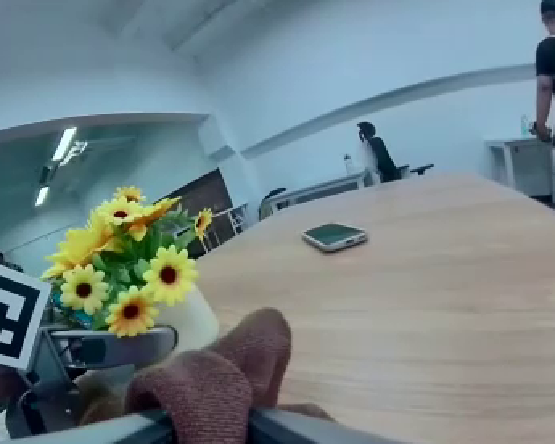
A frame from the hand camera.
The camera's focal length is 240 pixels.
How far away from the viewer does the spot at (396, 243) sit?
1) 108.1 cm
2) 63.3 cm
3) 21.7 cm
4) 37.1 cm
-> 4
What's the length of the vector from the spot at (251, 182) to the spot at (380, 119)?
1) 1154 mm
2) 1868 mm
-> 2
